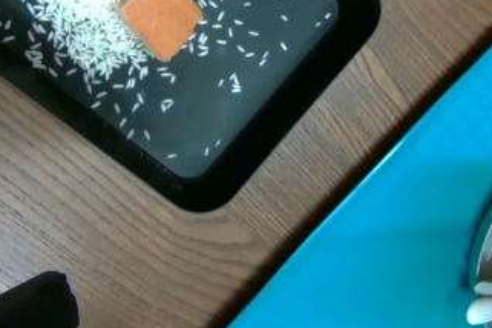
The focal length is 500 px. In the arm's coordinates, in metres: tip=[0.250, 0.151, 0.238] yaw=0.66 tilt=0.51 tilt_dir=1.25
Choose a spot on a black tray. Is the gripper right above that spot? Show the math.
Black tray: pixel (198, 180)
Where the gripper would land: (147, 111)
Offset right in the picture: about 0.030 m
Offset up in the picture: about -0.048 m
Picture right, in the arm's axes = (cos(yaw), sin(yaw)) = (cos(0.66), sin(0.66)) = (0.790, 0.613)
Picture up, in the arm's axes = (-sin(yaw), cos(yaw)) = (-0.613, 0.790)
Move = offset right * picture right + offset up * picture up = 0.030 * (0.790, 0.613) + (-0.048) * (-0.613, 0.790) = (0.053, -0.020) m
Goal = tip + move = (0.250, 0.151) + (0.053, -0.020) = (0.303, 0.131) m
Distance to move = sqrt(0.053^2 + (-0.020)^2) = 0.057 m
Lined up (within 0.02 m)? 0.057 >= 0.02, so no
